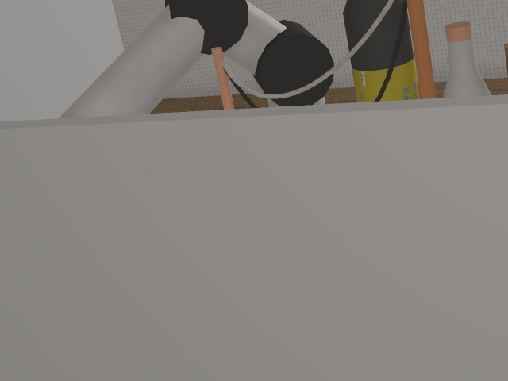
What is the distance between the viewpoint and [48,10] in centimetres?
467.4

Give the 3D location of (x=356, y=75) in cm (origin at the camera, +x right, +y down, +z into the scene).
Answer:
(14.4, -16.0, 139.1)

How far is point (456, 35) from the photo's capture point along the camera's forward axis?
1.182 meters

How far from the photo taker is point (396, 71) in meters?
1.364

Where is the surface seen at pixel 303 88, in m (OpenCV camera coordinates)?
(0.054, -0.111, 1.087)

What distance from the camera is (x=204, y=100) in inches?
79.02

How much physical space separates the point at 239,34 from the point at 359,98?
0.194 metres

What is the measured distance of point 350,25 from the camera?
136.2cm

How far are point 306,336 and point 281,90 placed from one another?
0.657 metres

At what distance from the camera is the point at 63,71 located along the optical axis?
477.9 centimetres

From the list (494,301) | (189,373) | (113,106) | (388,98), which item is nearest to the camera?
(494,301)

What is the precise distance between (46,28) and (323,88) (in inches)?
139.08

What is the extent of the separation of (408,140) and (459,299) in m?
0.125

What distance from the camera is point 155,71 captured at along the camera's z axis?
51.59 inches

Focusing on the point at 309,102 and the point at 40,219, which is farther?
the point at 309,102

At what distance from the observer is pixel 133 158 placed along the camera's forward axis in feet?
2.607

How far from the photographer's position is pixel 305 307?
2.560 ft

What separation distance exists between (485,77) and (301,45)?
51.8 cm

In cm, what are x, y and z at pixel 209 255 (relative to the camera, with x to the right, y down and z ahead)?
(-3.6, 5.2, 80.1)

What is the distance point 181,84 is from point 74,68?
282.7cm

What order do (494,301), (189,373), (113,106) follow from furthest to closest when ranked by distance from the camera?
1. (113,106)
2. (189,373)
3. (494,301)

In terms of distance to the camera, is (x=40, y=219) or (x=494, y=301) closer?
(x=494, y=301)

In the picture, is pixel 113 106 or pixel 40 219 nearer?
pixel 40 219
